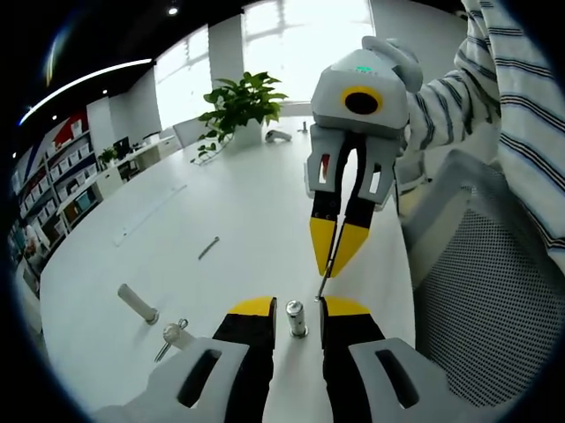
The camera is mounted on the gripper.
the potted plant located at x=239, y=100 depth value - 67.1 centimeters
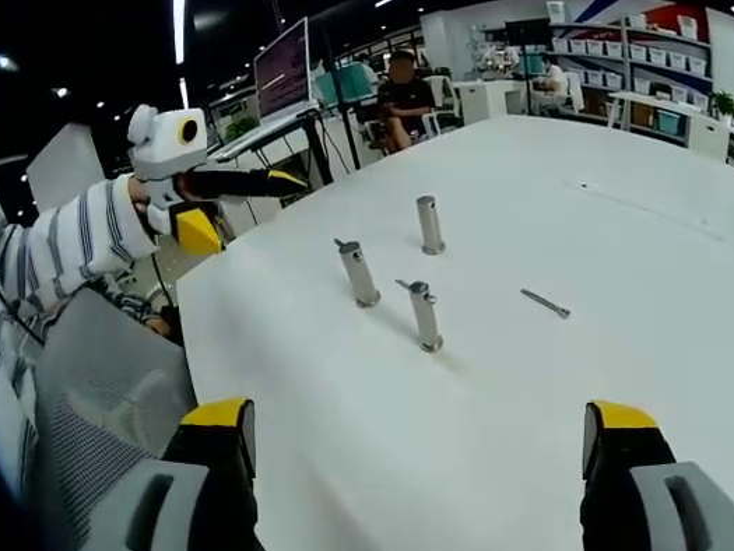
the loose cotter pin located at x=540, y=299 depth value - 23.0 centimeters
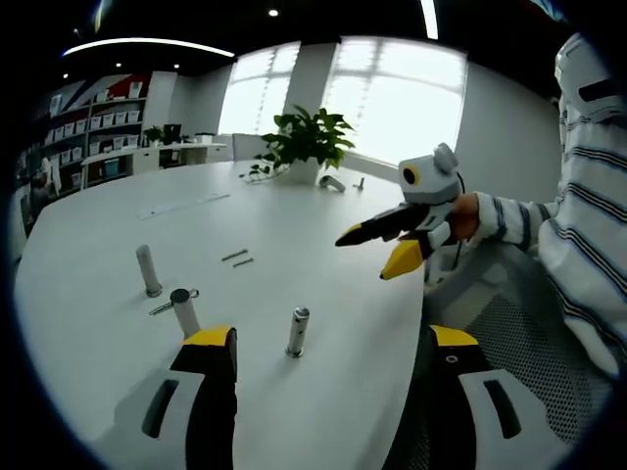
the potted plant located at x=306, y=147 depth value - 81.6 centimeters
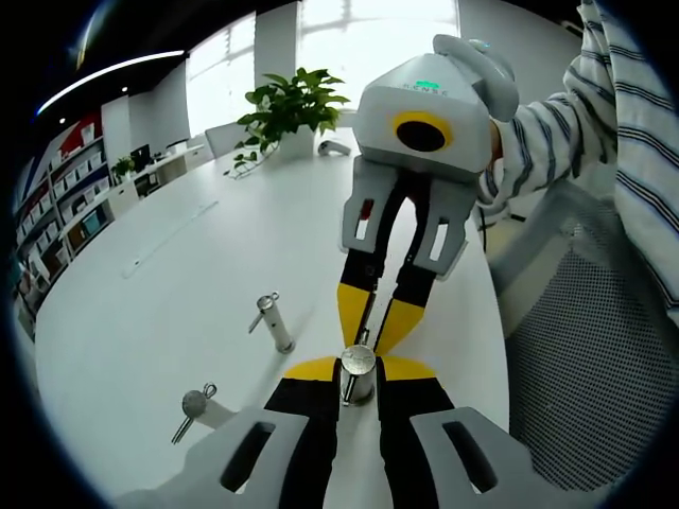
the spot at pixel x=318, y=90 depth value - 63.0 centimeters
